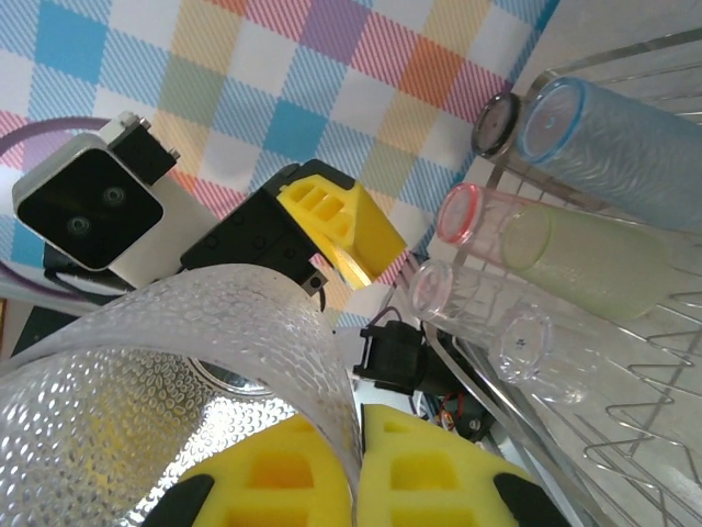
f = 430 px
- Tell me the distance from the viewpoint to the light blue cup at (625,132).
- 0.294 m
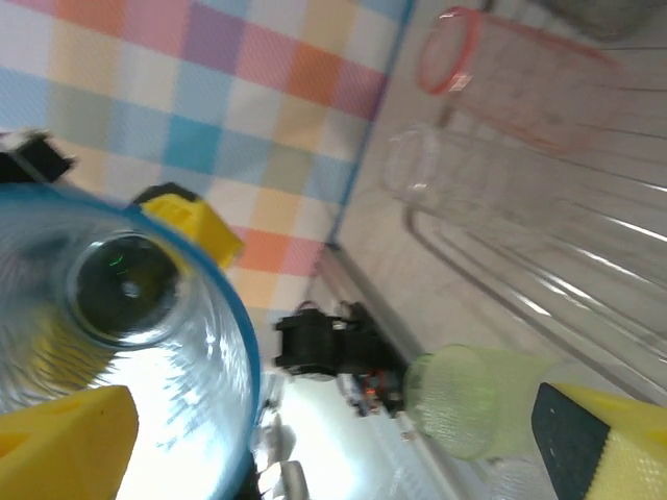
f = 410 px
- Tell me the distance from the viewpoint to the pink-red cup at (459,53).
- 0.278 m
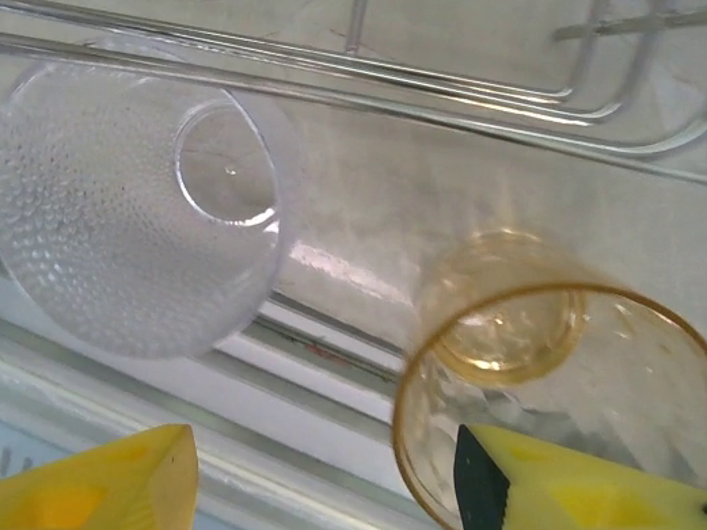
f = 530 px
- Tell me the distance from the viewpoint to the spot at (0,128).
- 0.111 m
